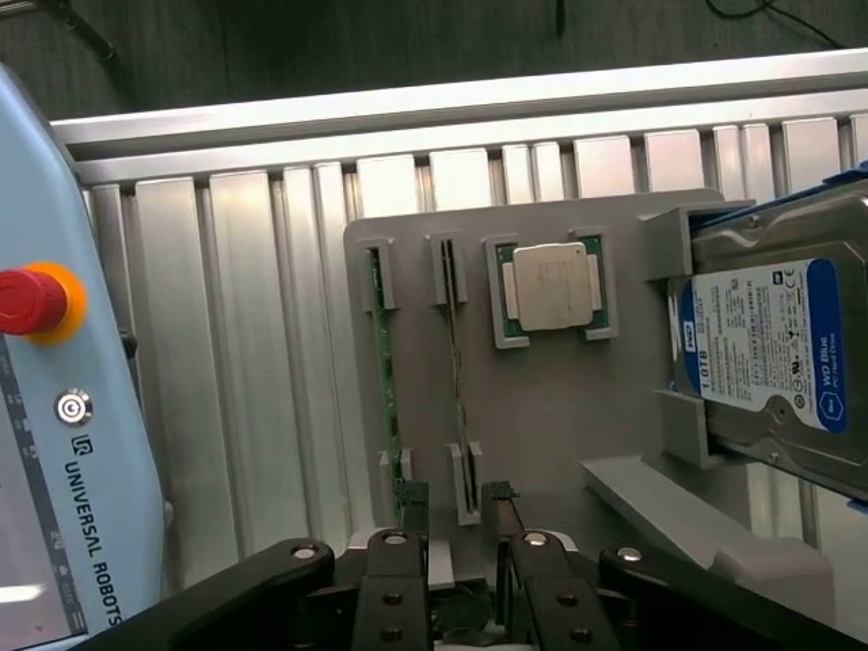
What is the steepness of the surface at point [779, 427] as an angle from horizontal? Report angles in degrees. 88°.
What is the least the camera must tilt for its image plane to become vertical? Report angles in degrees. 88°.
